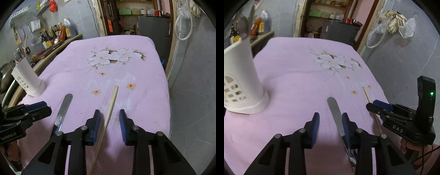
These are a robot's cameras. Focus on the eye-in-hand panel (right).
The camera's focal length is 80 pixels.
Depth reading at the metal utensil handle at [334, 109]?
16.1 cm
Between the point at [322, 125] and the pink cloth at [294, 70], which is at greater depth?
the pink cloth at [294, 70]
Tell me the distance from the viewpoint to the point at [292, 98].
15.3 cm
Less than 21 cm from the camera: is that where the point at [309, 99] is?
yep
Check the photo: how much farther is the point at [307, 67] than the point at [310, 129]?
14.1 cm
Taking the point at [285, 64] as the closer one, how much farther is the point at [394, 49]?
28.9 cm
I want to know how far the point at [307, 67] is from the metal utensil handle at [334, 109].
14.4 cm
